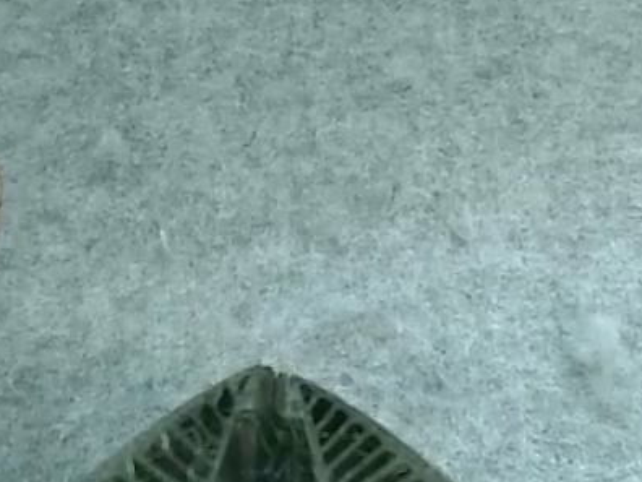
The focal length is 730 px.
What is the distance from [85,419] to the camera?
0.19 metres

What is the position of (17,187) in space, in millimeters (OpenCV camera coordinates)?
(-91, -16, 219)

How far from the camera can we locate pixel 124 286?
20.4cm

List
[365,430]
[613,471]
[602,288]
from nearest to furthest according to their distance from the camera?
[365,430]
[613,471]
[602,288]

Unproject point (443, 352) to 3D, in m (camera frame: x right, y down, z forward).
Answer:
(0.033, 0.030, 0.195)

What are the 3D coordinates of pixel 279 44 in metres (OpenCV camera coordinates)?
(-0.014, -0.065, 0.241)

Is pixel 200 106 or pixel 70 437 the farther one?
pixel 200 106

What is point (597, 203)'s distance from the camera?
215mm

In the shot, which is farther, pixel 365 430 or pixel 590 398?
pixel 590 398

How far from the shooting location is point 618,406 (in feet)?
0.62

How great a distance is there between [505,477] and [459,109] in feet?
0.36

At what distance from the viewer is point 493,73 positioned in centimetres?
23.6

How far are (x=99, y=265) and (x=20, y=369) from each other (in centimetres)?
3.5

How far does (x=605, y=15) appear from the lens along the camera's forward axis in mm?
246

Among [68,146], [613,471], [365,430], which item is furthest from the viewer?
[68,146]

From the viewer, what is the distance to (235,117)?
0.23 m

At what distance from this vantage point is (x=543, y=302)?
202mm

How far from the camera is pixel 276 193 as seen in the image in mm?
217

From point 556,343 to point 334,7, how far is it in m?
0.13

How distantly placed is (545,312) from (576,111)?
6.9 cm

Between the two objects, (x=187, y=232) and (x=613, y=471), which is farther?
(x=187, y=232)

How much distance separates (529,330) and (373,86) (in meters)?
0.09

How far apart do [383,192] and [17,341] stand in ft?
0.36
